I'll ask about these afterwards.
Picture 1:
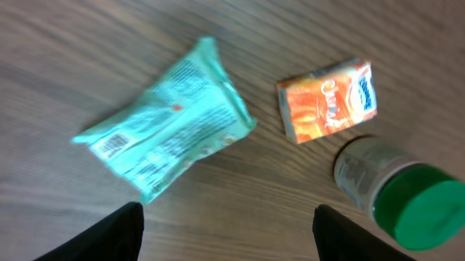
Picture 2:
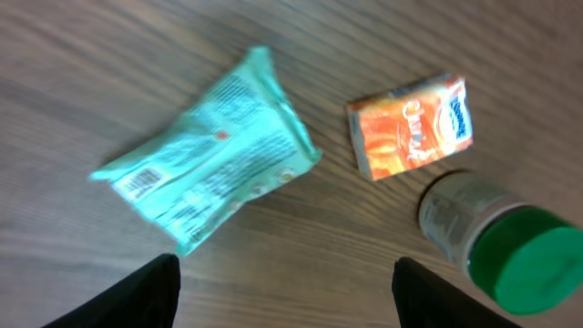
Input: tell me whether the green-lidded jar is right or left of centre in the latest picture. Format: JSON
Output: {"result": "right"}
